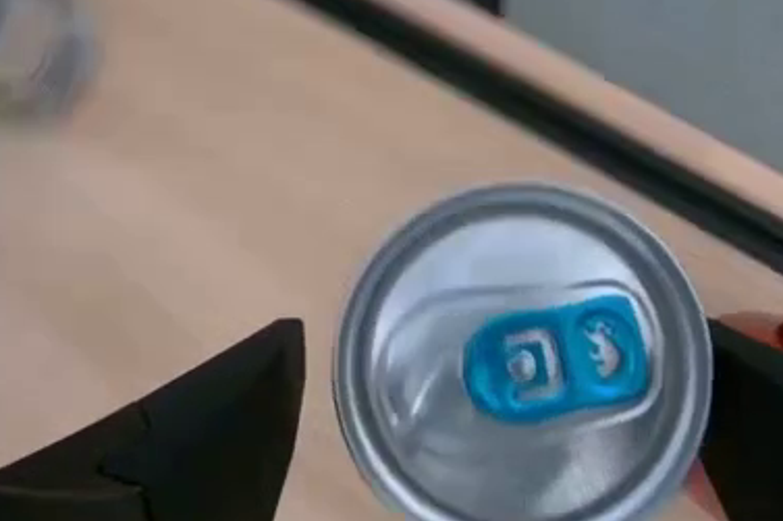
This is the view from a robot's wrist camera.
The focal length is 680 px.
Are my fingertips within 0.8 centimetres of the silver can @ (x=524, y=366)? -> no
